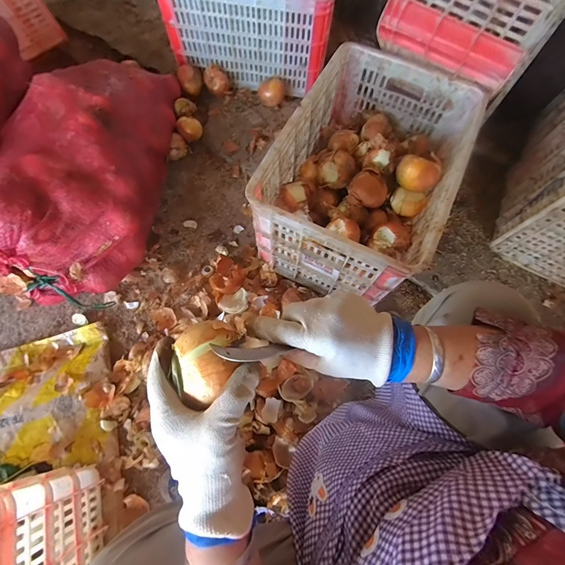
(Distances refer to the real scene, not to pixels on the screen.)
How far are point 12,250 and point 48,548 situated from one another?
1.746 feet

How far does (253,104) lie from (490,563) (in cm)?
120.9

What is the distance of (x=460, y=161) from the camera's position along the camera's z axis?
583 mm

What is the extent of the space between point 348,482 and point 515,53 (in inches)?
30.65

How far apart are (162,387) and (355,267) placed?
0.439 metres

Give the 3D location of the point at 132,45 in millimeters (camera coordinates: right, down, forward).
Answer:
(-596, -944, 1171)

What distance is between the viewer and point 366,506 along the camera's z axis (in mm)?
312

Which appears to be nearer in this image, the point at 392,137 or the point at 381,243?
the point at 381,243

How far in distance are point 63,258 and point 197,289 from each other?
0.298 metres

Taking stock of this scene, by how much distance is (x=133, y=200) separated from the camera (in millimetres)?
702

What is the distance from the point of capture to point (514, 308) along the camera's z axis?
355 millimetres

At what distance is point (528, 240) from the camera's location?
0.725m

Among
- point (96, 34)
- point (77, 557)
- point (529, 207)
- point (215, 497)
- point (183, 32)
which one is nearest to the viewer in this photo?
point (215, 497)

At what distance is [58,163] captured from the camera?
0.654 m

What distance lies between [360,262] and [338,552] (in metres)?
0.419

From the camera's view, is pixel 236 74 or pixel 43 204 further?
pixel 236 74

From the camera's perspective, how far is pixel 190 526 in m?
0.224

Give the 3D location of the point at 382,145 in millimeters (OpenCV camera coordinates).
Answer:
(226, -310, 666)

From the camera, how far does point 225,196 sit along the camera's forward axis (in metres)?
0.935

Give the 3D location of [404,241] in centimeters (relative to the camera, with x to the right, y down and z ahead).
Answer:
(26.1, -8.7, 63.1)

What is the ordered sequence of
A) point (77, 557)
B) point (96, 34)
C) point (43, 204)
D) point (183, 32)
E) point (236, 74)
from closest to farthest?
point (77, 557), point (43, 204), point (183, 32), point (236, 74), point (96, 34)

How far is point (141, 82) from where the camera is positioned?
34.98 inches

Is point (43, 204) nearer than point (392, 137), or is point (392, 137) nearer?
point (43, 204)
